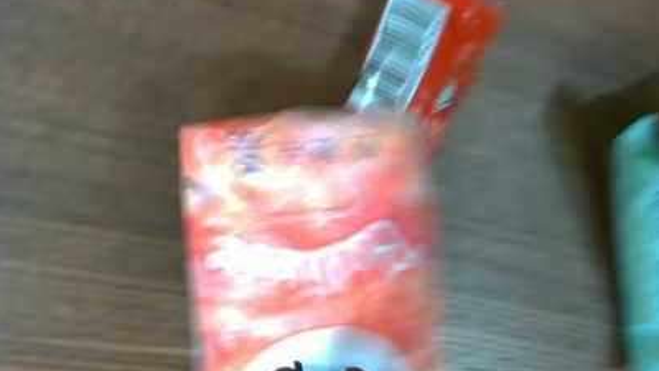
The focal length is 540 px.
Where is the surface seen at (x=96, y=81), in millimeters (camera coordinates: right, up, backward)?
(-57, 26, -131)

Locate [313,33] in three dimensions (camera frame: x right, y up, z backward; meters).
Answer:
(-0.004, 0.039, -0.140)

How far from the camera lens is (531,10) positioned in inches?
5.96

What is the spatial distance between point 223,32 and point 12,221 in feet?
0.242

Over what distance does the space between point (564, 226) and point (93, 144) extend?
0.147 metres

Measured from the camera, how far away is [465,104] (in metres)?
0.156

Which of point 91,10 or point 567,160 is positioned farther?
point 567,160

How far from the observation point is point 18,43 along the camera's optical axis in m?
0.124

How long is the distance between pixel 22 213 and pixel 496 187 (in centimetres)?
13.6

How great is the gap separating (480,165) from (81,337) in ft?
0.420

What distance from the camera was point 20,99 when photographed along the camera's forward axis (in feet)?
0.421

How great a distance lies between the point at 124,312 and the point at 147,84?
2.59 inches

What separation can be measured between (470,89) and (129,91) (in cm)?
9.3

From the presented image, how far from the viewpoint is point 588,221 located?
0.180 m

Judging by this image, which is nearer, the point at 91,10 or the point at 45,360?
the point at 91,10

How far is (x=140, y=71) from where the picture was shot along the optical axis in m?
0.133

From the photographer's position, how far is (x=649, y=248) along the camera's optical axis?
0.166m

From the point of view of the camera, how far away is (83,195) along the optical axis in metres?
0.139

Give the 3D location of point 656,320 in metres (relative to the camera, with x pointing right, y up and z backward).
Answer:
(0.105, -0.044, -0.172)

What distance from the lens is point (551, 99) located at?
162 millimetres
